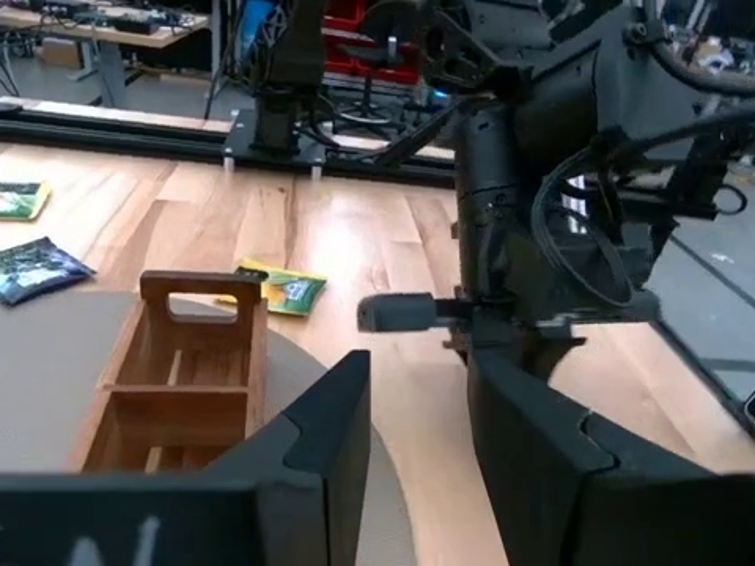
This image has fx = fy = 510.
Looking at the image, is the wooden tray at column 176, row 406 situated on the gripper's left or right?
The wooden tray at column 176, row 406? left.
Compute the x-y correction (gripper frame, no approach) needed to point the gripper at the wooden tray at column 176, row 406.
Move 10.8cm to the left and 8.4cm down.
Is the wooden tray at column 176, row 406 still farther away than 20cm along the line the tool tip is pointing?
No.
